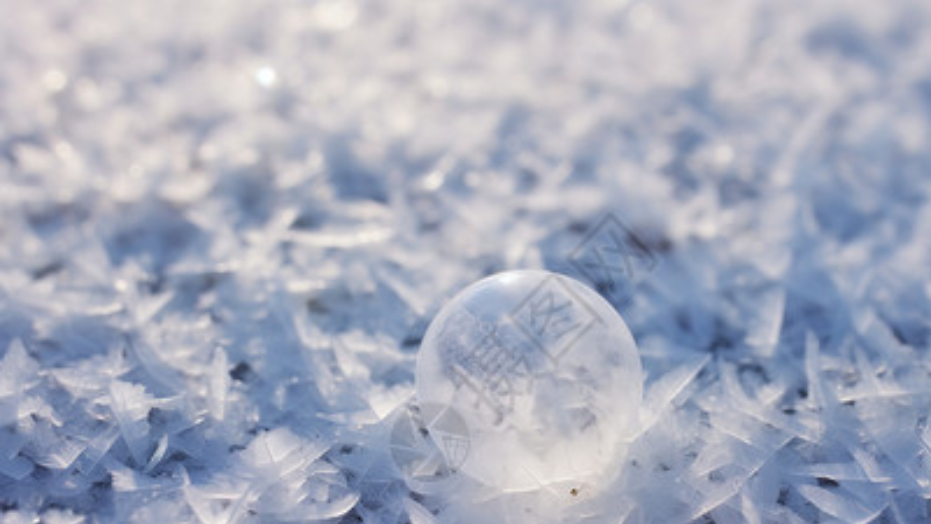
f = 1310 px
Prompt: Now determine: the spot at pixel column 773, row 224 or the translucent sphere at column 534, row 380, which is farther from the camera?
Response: the spot at pixel column 773, row 224

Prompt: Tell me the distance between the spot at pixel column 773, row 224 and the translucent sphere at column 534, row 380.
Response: 4.2 inches

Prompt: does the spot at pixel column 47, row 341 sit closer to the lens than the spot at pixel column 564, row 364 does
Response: no

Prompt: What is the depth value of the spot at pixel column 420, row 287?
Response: 10.0 inches

